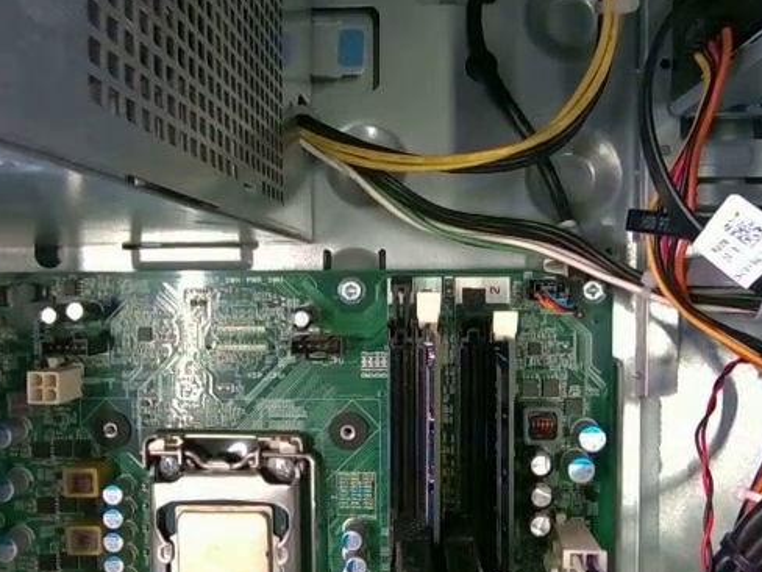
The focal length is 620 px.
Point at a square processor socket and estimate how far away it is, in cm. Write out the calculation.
Location: (224, 543)
Endpoints: (174, 557), (272, 557)
Apparent span = 272 - 174 = 98 px
Actual span ≈ 3.0 cm
Distance = focal length × actual span / apparent span = 620 × 3.0 / 98 = 19.0 cm
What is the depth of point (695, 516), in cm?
19.7
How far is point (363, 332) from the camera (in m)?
0.189
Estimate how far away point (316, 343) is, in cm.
18.4
